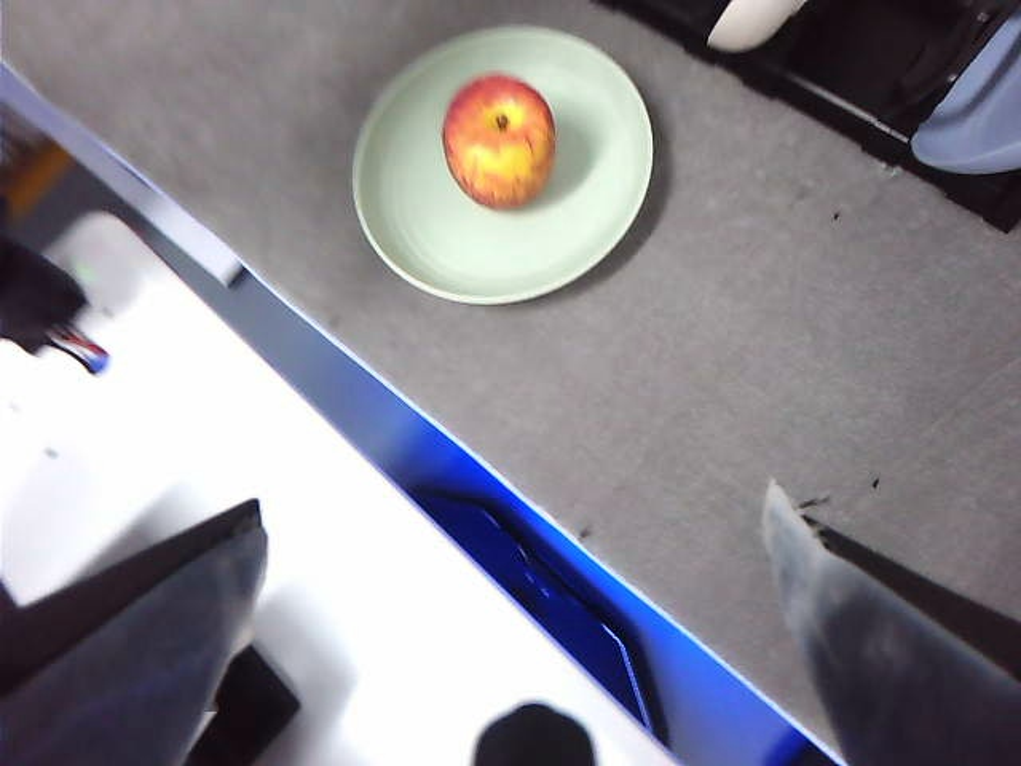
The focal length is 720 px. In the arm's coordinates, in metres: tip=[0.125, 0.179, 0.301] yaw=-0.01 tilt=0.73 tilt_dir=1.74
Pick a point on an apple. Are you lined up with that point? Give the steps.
Apple: pixel (498, 126)
Spot straight below the gripper: (598, 603)
Gap right in the picture ≈ -0.051 m
Gap up in the picture ≈ 0.267 m
Picture right, in the arm's axes = (cos(yaw), sin(yaw)) = (cos(-0.01), sin(-0.01)) = (1.000, -0.010)
Picture up, in the arm's axes = (-sin(yaw), cos(yaw)) = (0.010, 1.000)
Move = gap right × picture right + gap up × picture up = -0.051 × (1.000, -0.010) + 0.267 × (0.010, 1.000) = (-0.048, 0.268) m
Goal = tip + move = (0.125, 0.179) + (-0.048, 0.268) = (0.077, 0.447) m
Length of the move = √((-0.048)² + 0.268²) = 0.272 m
Lined up (within 0.02 m)? 0.272 ≥ 0.02, so no
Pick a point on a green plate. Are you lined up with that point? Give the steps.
Green plate: pixel (466, 251)
Spot straight below the gripper: (598, 603)
Gap right in the picture ≈ -0.082 m
Gap up in the picture ≈ 0.221 m
Picture right, in the arm's axes = (cos(yaw), sin(yaw)) = (cos(-0.01), sin(-0.01)) = (1.000, -0.010)
Picture up, in the arm's axes = (-sin(yaw), cos(yaw)) = (0.010, 1.000)
Move = gap right × picture right + gap up × picture up = -0.082 × (1.000, -0.010) + 0.221 × (0.010, 1.000) = (-0.080, 0.222) m
Goal = tip + move = (0.125, 0.179) + (-0.080, 0.222) = (0.045, 0.401) m
Length of the move = √((-0.080)² + 0.222²) = 0.236 m
Lined up (within 0.02 m)? 0.236 ≥ 0.02, so no
